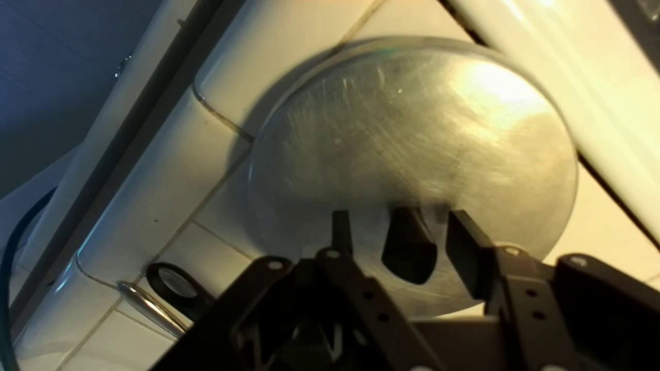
Q: Checking: how far is the white tiled bench located at column 159, row 200 from my camera right now? Answer in a sentence.
A: I'd estimate 0.210 metres.
Q: Checking: how far is the spot at pixel column 439, row 351 from my camera right now? Answer in a sentence.
A: I'd estimate 0.086 metres.
Q: Checking: how far is the spot at pixel column 101, row 125 from my camera right now? Answer in a sentence.
A: I'd estimate 0.251 metres.
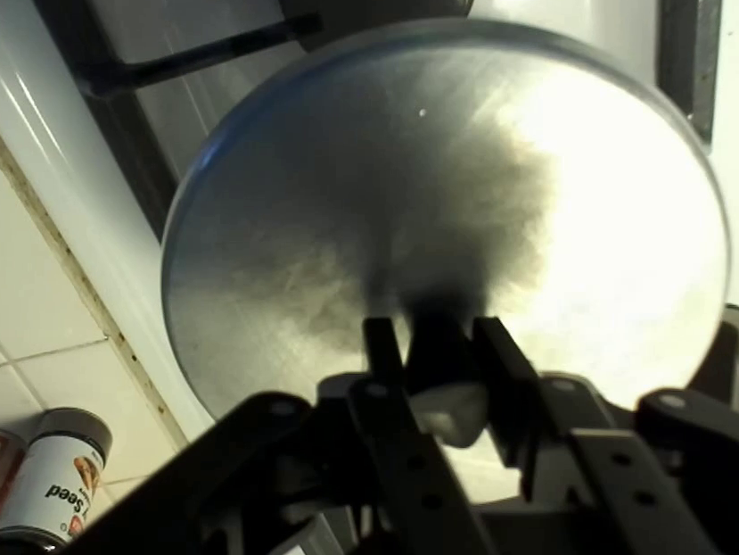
Q: Checking: how far is the lid located at column 296, row 225 from my camera right now? Answer in a sentence.
A: I'd estimate 0.155 metres.
Q: Checking: how far is the spot at pixel column 332, row 28 from my camera right now? Answer in a sentence.
A: I'd estimate 0.264 metres.
Q: Checking: how far is the spot at pixel column 66, row 202 from my camera right now? Answer in a sentence.
A: I'd estimate 0.301 metres.
